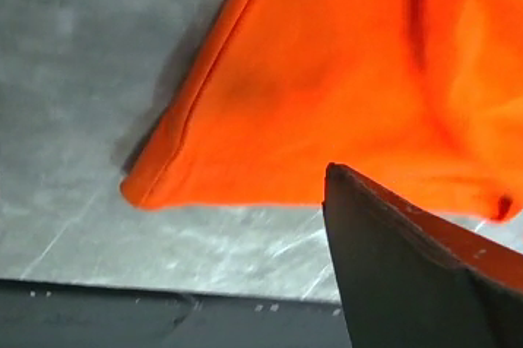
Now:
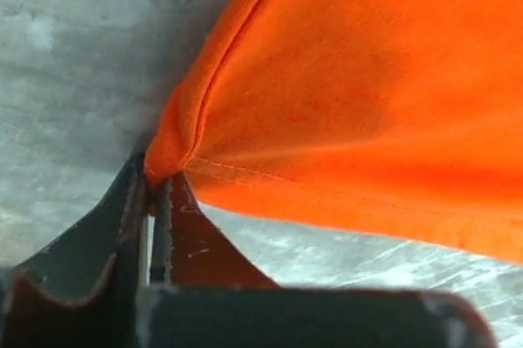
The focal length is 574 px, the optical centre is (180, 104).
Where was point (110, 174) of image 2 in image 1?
[105, 155]
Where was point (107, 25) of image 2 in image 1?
[119, 10]
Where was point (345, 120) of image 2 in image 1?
[298, 81]
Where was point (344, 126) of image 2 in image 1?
[297, 86]
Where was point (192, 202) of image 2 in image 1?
on the gripper
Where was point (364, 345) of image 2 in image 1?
on the gripper
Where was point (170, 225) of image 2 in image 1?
on the gripper
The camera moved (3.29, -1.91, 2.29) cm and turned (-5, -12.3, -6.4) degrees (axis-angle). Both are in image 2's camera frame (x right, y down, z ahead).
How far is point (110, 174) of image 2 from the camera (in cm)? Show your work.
In image 1: (105, 155)
Lens distortion: small
With the camera's turn undone = (105, 155) rotated by (5, 12.3, 6.4) degrees = (226, 103)
Shift in x = 226 - 110 = 116 px
Pixels from centre = 226 - 180 = 46 px
Depth = (focal length * move right - pixels from centre * move ahead) / shift = (574 * 3.29 - 46 * 2.29) / 116 = (1888.46 - 105.34) / 116 = 1783.12 / 116 = 15.4 cm
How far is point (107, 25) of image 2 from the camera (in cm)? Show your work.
In image 1: (119, 10)
Lens distortion: small
With the camera's turn undone = (119, 10) rotated by (5, 12.3, 6.4) degrees = (257, -42)
Shift in x = 257 - 107 = 150 px
Pixels from centre = 257 - 180 = 77 px
Depth = (focal length * move right - pixels from centre * move ahead) / shift = (574 * 3.29 - 77 * 2.29) / 150 = (1888.46 - 176.33) / 150 = 1712.13 / 150 = 11.4 cm
